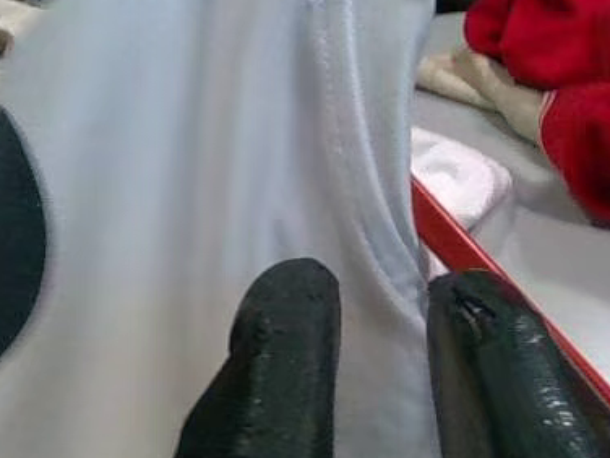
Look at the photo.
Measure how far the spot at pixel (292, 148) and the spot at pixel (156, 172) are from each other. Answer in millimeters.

29 mm

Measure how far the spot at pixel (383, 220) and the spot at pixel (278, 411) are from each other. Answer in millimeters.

58 mm

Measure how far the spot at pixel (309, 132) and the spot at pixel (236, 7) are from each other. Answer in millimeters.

30 mm

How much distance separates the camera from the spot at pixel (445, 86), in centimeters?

56.5 cm

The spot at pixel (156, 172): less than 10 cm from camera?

No

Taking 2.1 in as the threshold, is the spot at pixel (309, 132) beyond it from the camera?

Yes

